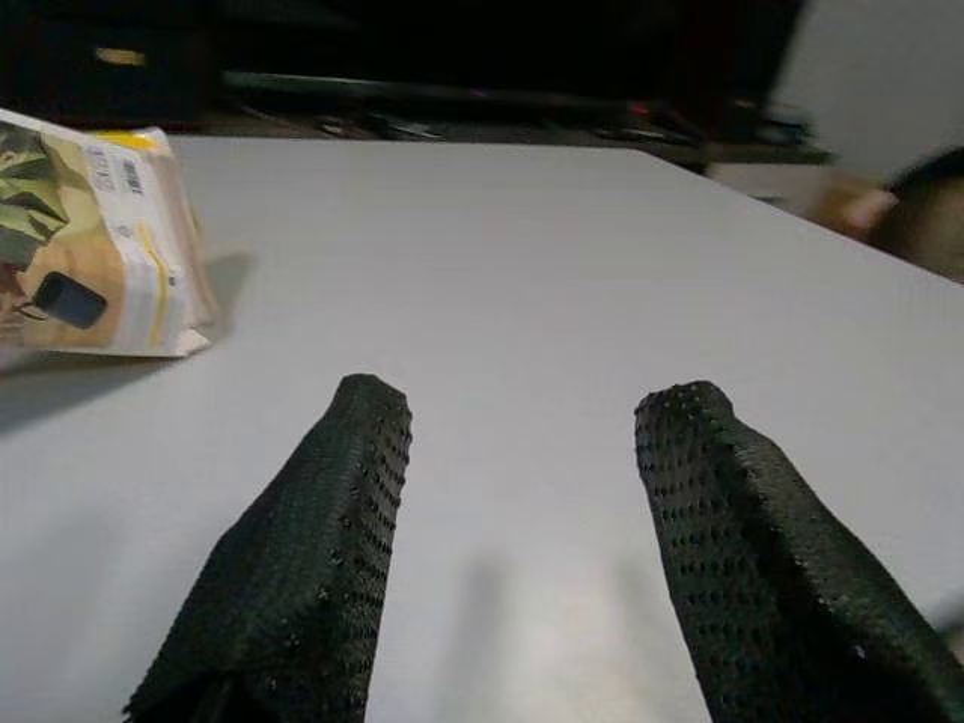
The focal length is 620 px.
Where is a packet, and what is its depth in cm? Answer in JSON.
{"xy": [89, 235], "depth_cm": 23.8}
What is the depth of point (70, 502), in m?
0.202
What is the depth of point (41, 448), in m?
0.222
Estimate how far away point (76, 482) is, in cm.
21.0
